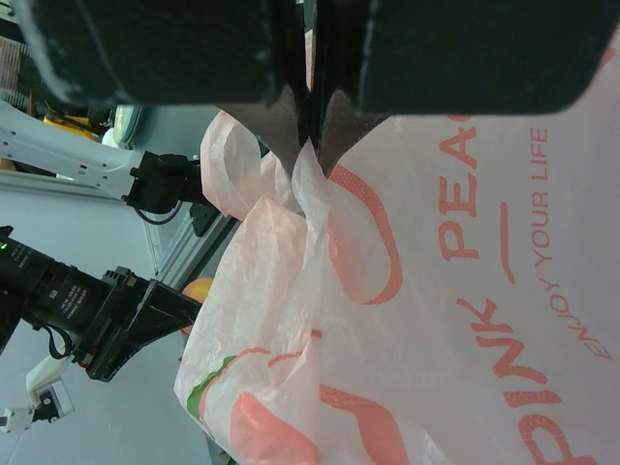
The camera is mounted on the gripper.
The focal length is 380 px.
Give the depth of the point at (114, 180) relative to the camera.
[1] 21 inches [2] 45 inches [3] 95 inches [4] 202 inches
1

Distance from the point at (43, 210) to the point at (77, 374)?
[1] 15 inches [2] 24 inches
1

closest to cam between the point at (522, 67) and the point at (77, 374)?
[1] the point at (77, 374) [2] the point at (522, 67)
2

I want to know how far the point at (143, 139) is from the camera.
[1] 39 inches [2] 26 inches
1

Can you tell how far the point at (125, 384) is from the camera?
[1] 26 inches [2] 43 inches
1

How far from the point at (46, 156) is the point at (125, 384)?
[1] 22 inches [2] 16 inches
2

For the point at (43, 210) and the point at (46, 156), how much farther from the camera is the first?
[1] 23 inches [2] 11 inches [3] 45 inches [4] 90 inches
2

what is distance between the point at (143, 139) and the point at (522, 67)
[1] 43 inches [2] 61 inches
1

